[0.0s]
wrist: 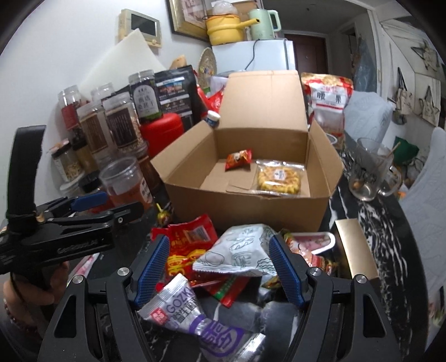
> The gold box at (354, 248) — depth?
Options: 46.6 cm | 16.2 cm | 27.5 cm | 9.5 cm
16.2 cm
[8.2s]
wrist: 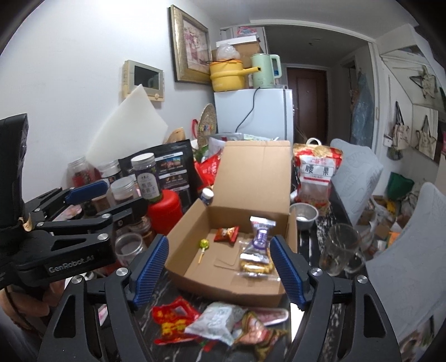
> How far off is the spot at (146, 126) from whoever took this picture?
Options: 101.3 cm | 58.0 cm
58.0 cm
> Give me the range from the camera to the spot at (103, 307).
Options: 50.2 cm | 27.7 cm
27.7 cm
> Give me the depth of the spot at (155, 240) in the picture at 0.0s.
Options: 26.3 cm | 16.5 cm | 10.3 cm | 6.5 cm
10.3 cm
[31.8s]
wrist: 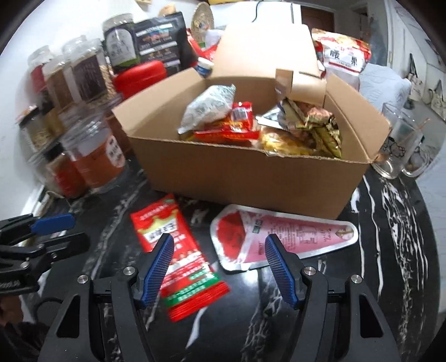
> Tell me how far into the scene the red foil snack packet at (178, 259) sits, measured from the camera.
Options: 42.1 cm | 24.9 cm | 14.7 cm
14.7 cm
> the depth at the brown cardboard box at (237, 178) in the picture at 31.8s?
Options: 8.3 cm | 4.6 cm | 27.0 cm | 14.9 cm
14.9 cm
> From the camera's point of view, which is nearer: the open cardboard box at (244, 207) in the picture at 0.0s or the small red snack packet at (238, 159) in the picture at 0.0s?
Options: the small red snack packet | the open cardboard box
the open cardboard box
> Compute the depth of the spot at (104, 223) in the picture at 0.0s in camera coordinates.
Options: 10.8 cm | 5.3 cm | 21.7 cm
10.8 cm
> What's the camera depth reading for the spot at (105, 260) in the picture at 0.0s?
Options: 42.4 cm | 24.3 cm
24.3 cm
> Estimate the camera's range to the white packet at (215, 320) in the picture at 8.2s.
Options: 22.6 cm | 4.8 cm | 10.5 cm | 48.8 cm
22.6 cm
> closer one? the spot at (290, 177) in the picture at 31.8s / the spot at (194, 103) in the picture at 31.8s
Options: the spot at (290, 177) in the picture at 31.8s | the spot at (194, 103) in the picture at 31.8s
the spot at (290, 177) in the picture at 31.8s
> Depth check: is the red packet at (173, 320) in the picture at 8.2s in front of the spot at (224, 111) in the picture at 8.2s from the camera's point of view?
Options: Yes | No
Yes
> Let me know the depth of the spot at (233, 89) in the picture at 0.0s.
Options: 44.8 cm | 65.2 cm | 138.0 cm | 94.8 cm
44.8 cm
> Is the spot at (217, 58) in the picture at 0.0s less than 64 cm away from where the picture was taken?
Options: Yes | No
No
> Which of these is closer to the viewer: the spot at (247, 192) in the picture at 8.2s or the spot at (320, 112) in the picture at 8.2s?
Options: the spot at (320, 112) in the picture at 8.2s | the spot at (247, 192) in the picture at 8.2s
the spot at (247, 192) in the picture at 8.2s
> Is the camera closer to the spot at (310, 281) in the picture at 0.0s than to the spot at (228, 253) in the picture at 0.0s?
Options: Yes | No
Yes
